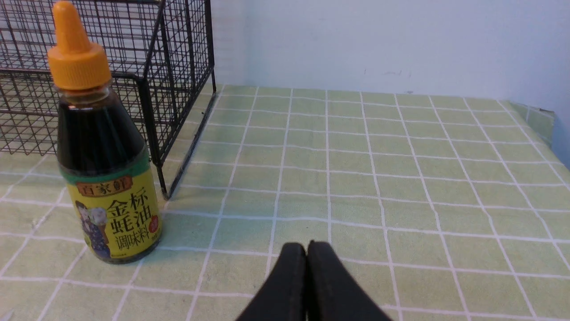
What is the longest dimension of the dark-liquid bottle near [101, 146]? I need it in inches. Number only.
7
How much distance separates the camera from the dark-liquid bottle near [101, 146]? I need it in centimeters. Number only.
26
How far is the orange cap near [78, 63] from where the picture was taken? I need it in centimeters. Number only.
23
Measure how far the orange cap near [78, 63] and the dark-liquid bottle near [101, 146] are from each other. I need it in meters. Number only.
0.05
